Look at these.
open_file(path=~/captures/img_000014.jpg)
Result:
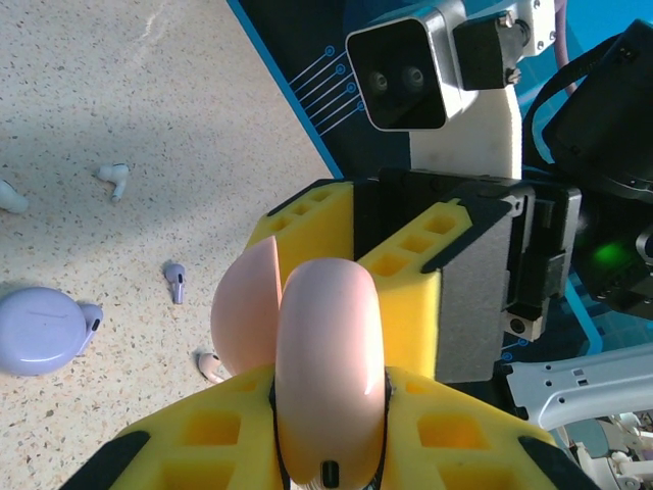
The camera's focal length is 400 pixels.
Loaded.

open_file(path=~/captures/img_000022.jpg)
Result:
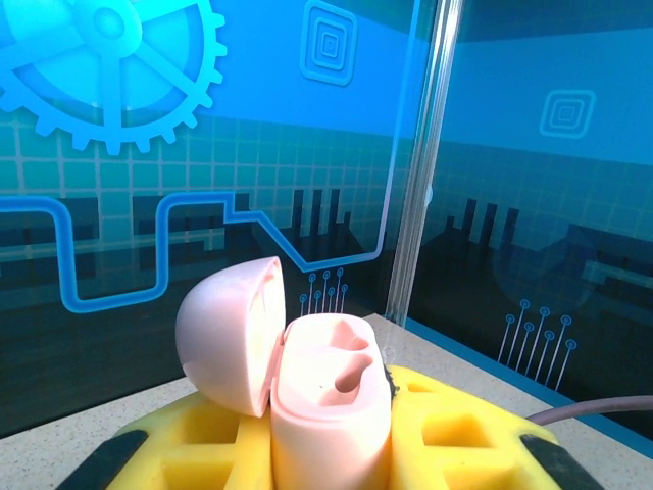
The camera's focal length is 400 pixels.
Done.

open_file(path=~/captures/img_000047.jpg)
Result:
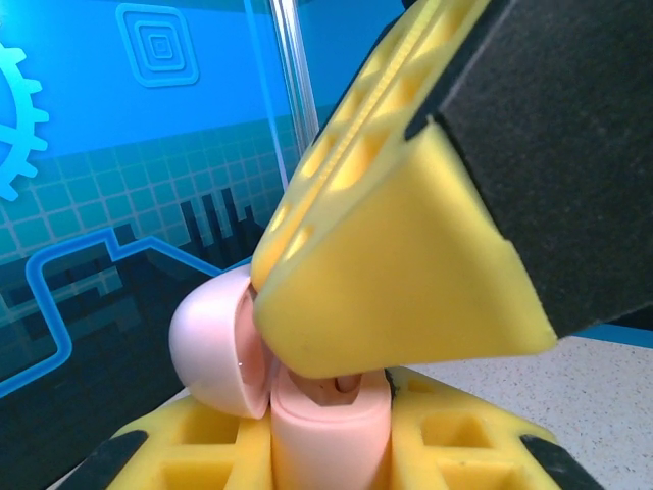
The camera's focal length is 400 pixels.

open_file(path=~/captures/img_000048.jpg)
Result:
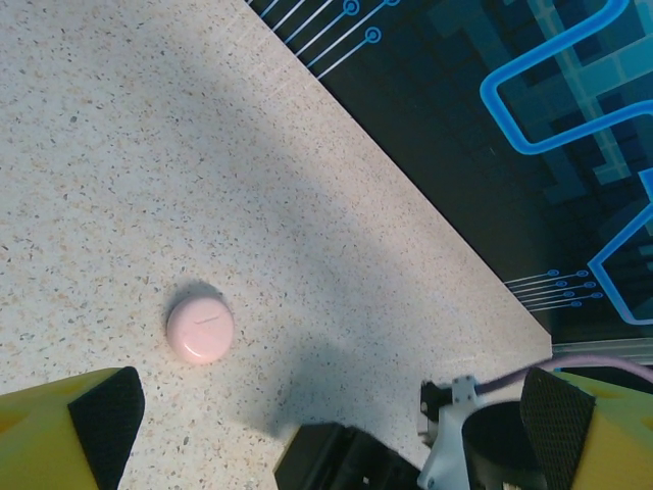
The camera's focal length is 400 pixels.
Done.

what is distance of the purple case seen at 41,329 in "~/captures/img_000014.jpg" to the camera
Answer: 21.3 cm.
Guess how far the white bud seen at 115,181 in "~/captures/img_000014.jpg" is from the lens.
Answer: 31.3 cm.
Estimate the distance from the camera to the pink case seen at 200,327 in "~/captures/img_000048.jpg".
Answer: 27.7 cm.
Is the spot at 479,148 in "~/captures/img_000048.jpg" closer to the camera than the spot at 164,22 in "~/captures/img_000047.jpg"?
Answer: Yep.
